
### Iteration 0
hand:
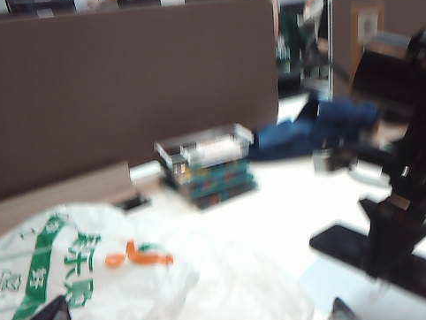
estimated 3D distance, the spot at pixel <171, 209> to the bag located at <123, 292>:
39.2 cm

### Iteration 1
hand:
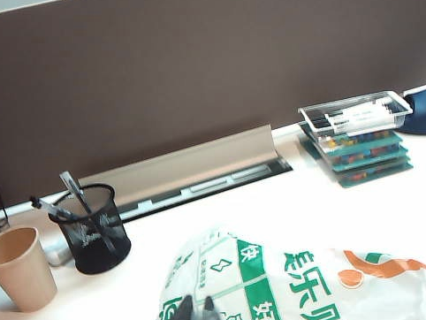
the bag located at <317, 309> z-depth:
28.4 cm
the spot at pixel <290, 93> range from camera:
79.2 cm
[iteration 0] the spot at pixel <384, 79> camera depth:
34.2 cm
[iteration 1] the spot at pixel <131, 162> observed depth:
78.0 cm
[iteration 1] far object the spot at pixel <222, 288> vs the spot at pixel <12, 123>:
the spot at pixel <12, 123>
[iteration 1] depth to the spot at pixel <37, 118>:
70.0 cm
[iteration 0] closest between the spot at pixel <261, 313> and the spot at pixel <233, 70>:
the spot at pixel <261, 313>
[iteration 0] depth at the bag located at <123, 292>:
31.8 cm
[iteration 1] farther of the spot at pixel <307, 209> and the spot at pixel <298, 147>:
the spot at pixel <298, 147>
